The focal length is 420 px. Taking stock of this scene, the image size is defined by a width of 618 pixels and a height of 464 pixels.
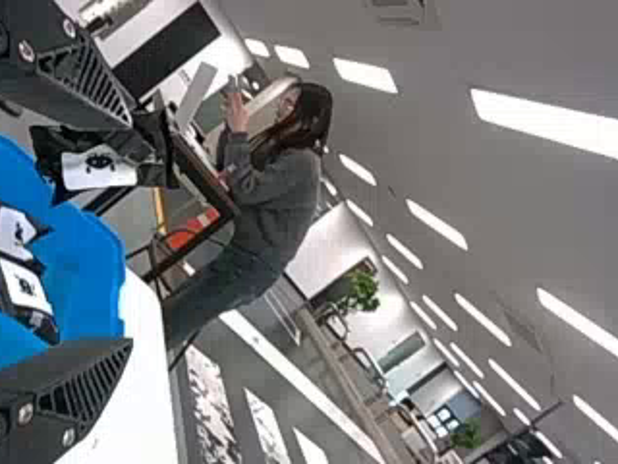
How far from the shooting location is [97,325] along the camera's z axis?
0.492 meters

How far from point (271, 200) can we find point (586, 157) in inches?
85.45

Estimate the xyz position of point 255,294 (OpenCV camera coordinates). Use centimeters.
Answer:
(-21.2, 24.8, 164.7)

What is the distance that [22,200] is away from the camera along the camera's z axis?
0.555 meters

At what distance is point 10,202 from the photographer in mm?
546

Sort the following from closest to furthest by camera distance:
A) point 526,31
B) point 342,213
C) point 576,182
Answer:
point 526,31, point 576,182, point 342,213

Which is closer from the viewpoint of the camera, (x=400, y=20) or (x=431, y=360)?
(x=400, y=20)

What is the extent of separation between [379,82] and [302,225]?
308.8cm

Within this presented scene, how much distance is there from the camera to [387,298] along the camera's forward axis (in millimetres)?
8129

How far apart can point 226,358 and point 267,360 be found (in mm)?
1038

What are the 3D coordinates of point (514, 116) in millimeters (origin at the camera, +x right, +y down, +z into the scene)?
(1338, -752, 2829)

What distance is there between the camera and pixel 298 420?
3.853 meters

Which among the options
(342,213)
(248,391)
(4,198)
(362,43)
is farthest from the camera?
(342,213)

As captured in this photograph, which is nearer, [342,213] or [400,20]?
[400,20]

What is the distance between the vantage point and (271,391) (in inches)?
147.91

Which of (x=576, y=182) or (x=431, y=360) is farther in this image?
(x=431, y=360)

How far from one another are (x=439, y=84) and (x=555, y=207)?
129.1cm

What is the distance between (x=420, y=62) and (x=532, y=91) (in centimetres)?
105.5

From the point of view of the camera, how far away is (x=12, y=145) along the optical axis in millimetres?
528

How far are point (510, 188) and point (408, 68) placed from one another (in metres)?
1.320

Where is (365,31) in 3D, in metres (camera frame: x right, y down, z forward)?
(0.505, -1.800, 3.796)

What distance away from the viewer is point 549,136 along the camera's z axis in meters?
2.672

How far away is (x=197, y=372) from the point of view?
2.699m
